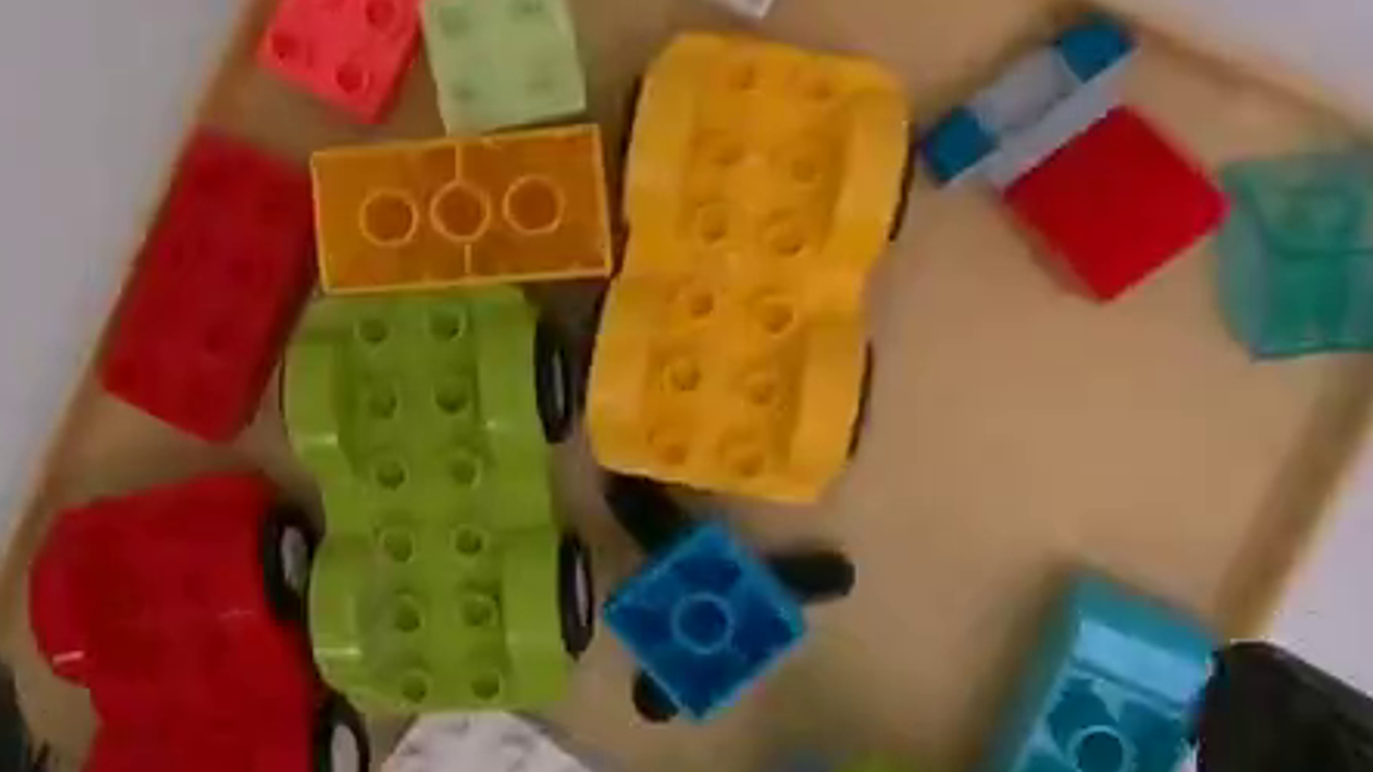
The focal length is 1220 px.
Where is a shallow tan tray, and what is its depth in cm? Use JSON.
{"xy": [1080, 429], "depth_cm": 27.3}
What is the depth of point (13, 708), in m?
0.09
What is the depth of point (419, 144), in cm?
26.3
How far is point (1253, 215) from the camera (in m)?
0.26
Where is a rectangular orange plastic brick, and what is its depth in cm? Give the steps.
Location: (466, 209)
Edge pixels: (313, 221), (607, 200)
Size in the image = √((607 − 313)² + (221 − 200)²) = 295 px
Actual size ≈ 6.5 cm
Distance from the camera = focal length × actual size ÷ size in the image = 1220 × 6.5 ÷ 295 = 26.9 cm
